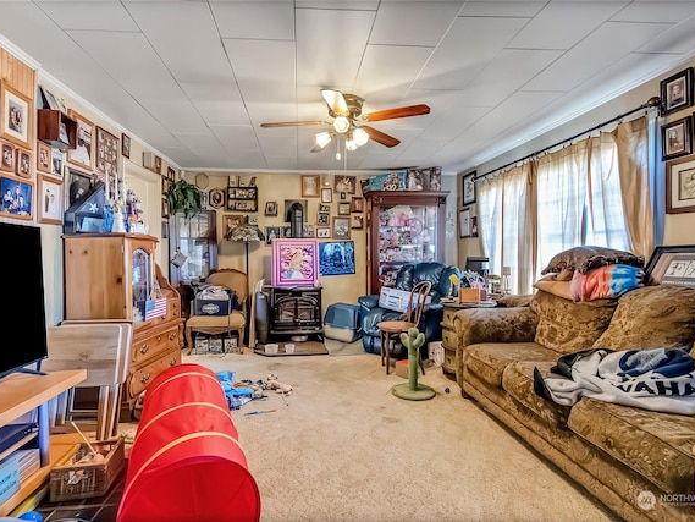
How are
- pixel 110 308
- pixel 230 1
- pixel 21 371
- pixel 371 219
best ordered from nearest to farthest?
pixel 21 371, pixel 230 1, pixel 110 308, pixel 371 219

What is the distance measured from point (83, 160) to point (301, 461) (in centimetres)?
273

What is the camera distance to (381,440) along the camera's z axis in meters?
2.47

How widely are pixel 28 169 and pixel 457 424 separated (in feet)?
10.5

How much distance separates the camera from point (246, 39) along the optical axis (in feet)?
7.15

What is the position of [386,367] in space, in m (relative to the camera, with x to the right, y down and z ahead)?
(0.39, 1.06, 3.97)

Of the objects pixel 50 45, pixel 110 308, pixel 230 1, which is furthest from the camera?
pixel 110 308

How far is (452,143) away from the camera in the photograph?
438cm

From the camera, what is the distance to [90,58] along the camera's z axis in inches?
92.4

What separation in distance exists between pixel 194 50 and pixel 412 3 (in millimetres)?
1255

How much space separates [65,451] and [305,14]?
2.20 metres

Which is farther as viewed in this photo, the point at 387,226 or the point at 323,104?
the point at 387,226

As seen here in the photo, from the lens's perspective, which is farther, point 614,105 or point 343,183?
point 343,183

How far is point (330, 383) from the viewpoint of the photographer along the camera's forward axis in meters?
3.59

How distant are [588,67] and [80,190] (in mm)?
3688

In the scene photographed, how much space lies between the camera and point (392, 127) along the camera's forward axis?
3753mm

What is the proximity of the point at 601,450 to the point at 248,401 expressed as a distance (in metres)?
2.35

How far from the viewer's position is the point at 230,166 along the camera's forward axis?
5.42 m

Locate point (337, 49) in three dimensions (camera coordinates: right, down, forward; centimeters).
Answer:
(-6, -122, 229)

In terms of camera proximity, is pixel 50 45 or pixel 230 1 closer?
pixel 230 1

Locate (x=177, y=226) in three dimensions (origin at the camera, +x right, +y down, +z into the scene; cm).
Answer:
(-215, -43, 497)

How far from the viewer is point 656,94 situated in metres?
2.78

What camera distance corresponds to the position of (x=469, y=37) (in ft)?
7.25
